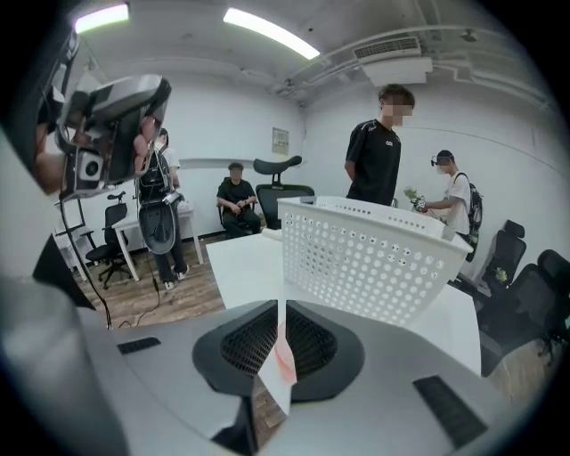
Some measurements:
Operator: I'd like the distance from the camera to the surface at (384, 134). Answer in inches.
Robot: 26.4
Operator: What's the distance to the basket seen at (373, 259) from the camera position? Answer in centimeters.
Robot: 17.5
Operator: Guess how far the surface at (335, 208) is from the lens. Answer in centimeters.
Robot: 44.9
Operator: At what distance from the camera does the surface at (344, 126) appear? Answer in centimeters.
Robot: 218.1
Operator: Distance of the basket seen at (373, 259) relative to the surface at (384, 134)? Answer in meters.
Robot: 1.042
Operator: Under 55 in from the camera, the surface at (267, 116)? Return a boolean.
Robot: False
